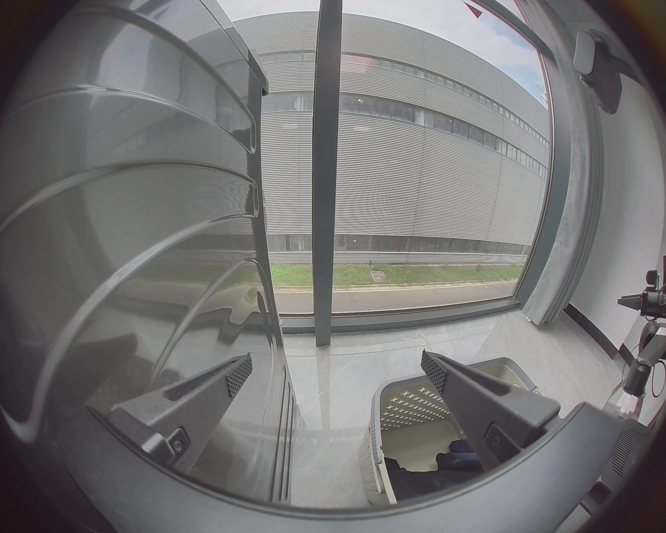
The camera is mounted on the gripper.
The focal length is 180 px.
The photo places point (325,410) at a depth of 19.9 inches.
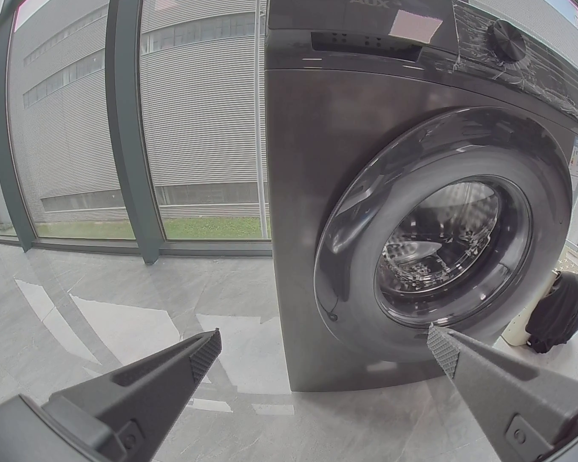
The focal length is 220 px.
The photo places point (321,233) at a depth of 11.3 inches.
